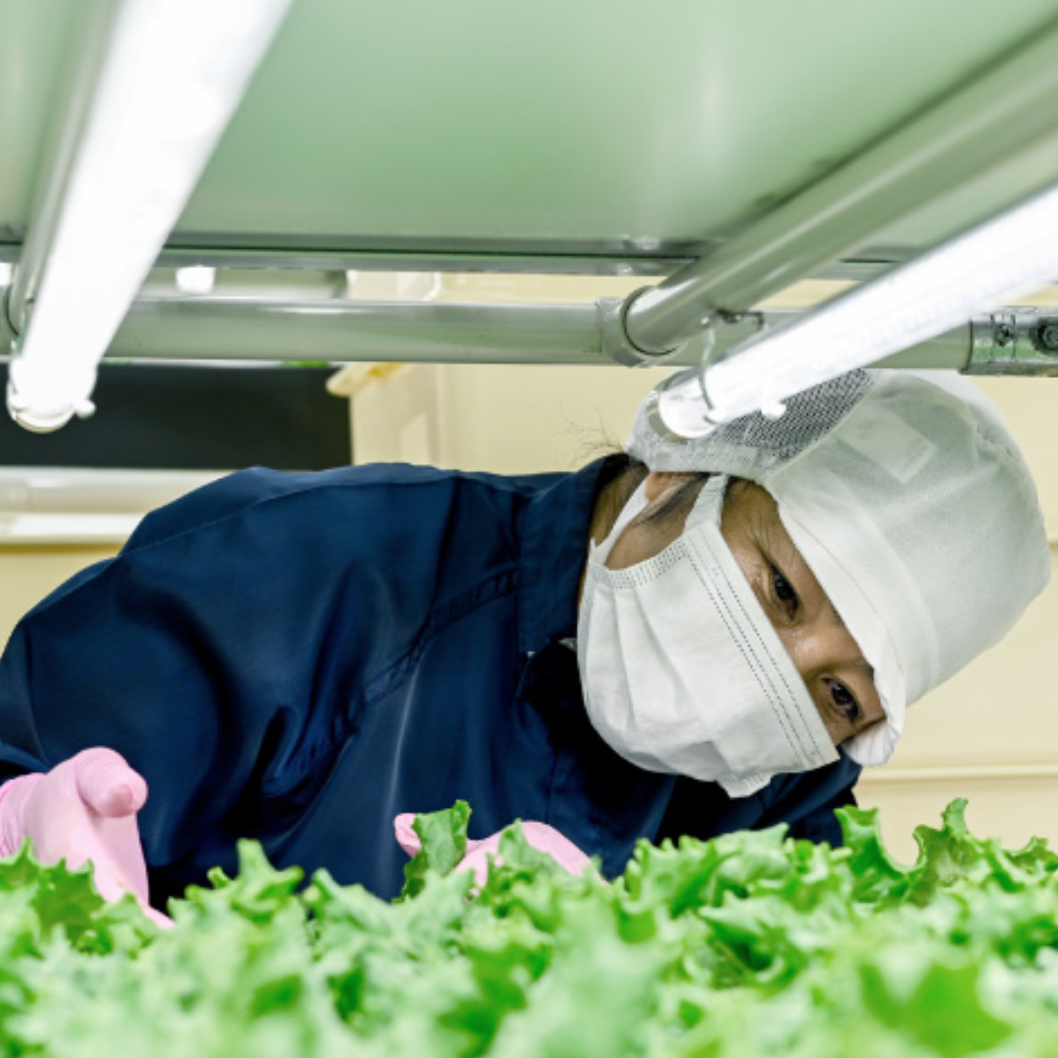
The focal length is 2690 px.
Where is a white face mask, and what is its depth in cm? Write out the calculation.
Location: (692, 661)
Endpoints: (614, 522), (762, 785)
Apparent size = √((762 − 614)² + (785 − 522)²) = 302 px
Physical size ≈ 15.2 cm
Depth = focal length × physical size ÷ apparent size = 2690 × 15.2 ÷ 302 = 135.4 cm
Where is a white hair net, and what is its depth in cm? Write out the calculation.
Location: (892, 520)
Endpoints: (654, 394), (1005, 632)
Apparent size = √((1005 − 654)² + (632 − 394)²) = 424 px
Physical size ≈ 21.6 cm
Depth = focal length × physical size ÷ apparent size = 2690 × 21.6 ÷ 424 = 137.0 cm
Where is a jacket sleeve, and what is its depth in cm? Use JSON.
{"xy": [160, 672], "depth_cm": 138.8}
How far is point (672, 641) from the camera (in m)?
1.35
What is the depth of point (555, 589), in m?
1.42
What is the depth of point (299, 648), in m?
1.41
